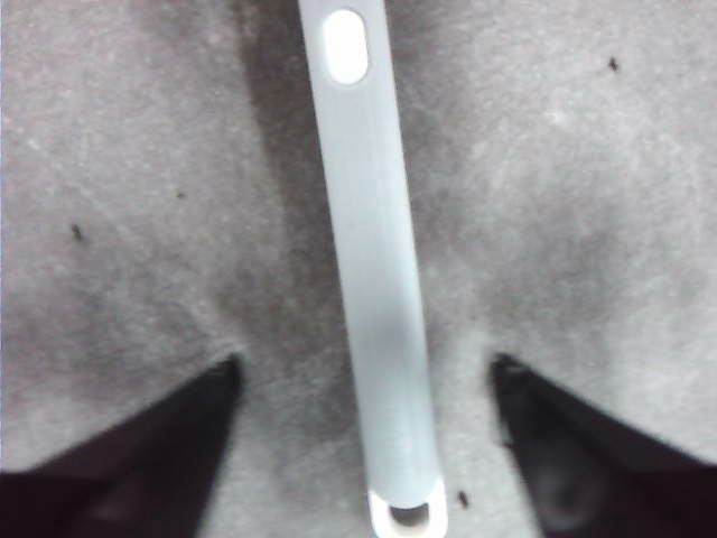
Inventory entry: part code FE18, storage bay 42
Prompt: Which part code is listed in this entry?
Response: FE18

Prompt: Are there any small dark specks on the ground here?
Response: Yes, a few.

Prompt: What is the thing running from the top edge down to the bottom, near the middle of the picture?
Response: It looks like a long, pale grey handle with a white loop at its lower end.

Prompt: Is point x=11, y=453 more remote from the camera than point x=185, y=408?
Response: Yes

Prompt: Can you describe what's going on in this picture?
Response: A long, pale handle-like object lies on a mottled grey surface dotted with a few dark specks. Two blurry dark shapes, probably the gripper's fingers, reach in from the lower corners on either side of it.

